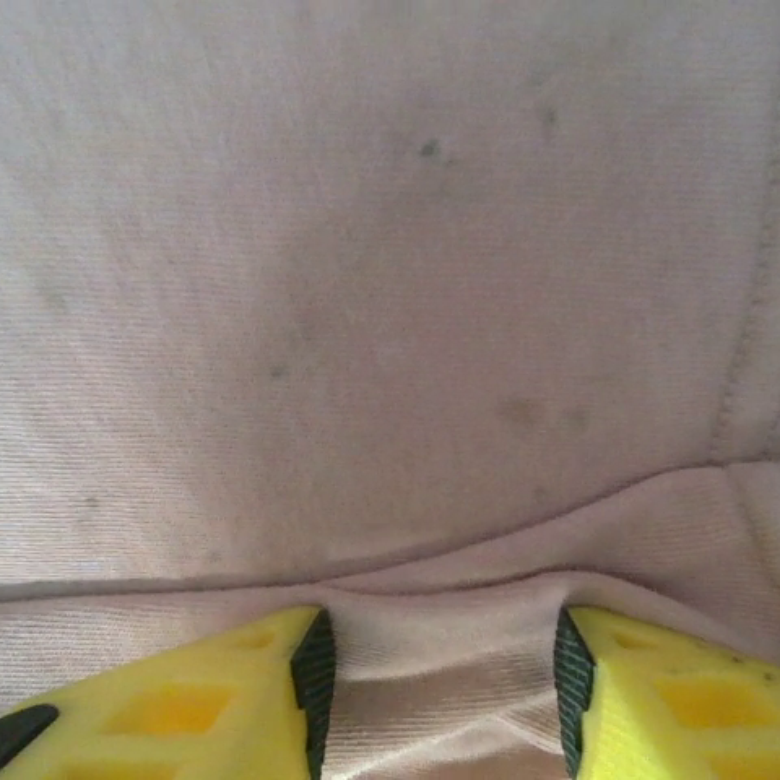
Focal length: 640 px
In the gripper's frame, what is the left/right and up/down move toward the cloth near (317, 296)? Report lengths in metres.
left by 0.015 and up by 0.050
